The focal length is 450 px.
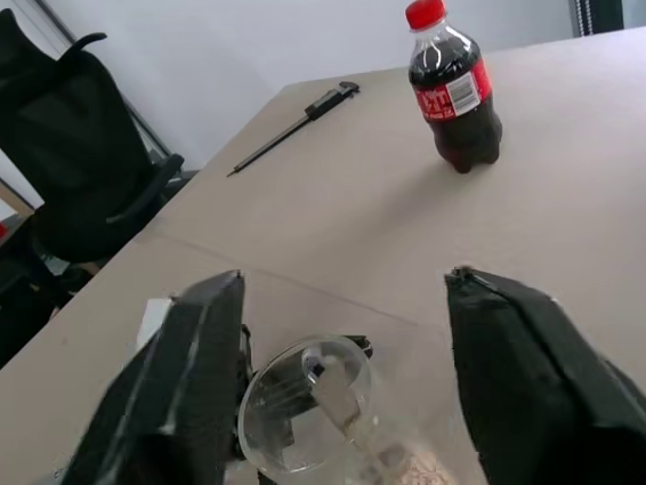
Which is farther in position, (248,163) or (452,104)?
(248,163)

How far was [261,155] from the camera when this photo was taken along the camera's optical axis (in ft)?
2.271

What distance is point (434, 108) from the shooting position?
1.257 ft

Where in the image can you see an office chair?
(56,147)

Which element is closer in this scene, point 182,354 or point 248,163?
point 182,354

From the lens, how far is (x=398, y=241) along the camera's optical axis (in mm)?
406

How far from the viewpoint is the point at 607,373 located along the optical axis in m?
0.063

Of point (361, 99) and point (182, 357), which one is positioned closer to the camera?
point (182, 357)

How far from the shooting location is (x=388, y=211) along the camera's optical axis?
1.449 feet

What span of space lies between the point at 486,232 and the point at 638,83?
190 millimetres

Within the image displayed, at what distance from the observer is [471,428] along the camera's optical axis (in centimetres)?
8.5

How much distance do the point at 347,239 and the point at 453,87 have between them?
0.165 m

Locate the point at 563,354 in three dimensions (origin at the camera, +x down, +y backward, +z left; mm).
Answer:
(16, -65, -34)

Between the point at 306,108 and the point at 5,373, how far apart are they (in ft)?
1.898

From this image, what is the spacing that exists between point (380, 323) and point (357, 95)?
42.1cm

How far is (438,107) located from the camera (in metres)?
0.379

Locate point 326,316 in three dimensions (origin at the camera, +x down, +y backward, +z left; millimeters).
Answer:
(63, -384, -3)

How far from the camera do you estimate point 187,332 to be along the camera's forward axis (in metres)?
0.068
